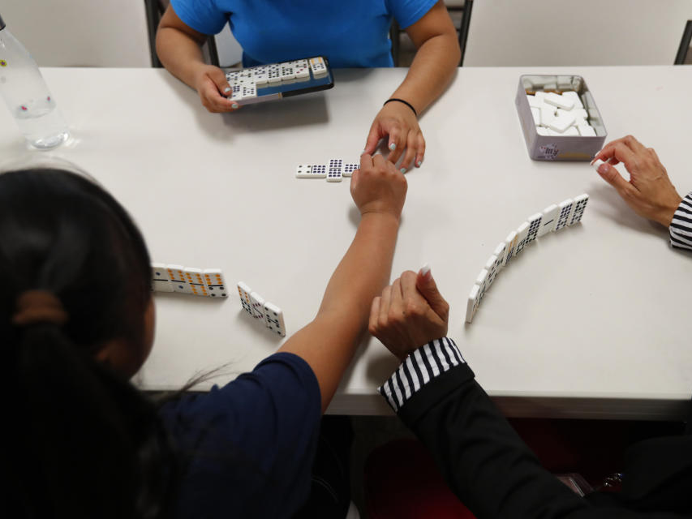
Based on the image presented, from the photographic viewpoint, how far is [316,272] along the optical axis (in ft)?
2.79

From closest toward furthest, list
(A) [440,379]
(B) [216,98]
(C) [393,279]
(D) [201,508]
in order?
(D) [201,508]
(A) [440,379]
(C) [393,279]
(B) [216,98]

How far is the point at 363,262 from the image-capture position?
82cm

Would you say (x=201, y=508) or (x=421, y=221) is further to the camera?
(x=421, y=221)

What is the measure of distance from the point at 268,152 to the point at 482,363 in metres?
0.61

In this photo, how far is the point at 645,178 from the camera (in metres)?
0.90

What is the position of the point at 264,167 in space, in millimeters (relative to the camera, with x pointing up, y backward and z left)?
(180, -1037, 160)

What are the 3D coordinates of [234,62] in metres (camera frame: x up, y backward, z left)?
(0.73, -1.96, 0.41)

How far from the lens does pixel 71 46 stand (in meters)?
1.61

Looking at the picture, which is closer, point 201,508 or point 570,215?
point 201,508

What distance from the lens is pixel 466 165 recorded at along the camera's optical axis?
102 cm

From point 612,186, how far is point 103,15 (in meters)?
1.41

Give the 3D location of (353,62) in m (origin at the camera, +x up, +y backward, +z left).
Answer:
(0.49, -1.30, -0.02)

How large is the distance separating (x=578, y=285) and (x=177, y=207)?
703 millimetres

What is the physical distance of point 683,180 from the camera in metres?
0.96

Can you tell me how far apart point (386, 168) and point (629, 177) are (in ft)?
1.47

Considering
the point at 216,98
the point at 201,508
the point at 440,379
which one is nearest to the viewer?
the point at 201,508

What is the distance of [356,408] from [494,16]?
119 cm

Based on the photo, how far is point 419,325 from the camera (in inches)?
27.6

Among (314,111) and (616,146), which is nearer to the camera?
(616,146)

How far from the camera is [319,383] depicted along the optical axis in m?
0.67

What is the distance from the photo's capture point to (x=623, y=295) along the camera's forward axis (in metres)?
0.79

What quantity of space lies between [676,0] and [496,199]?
2.97 ft
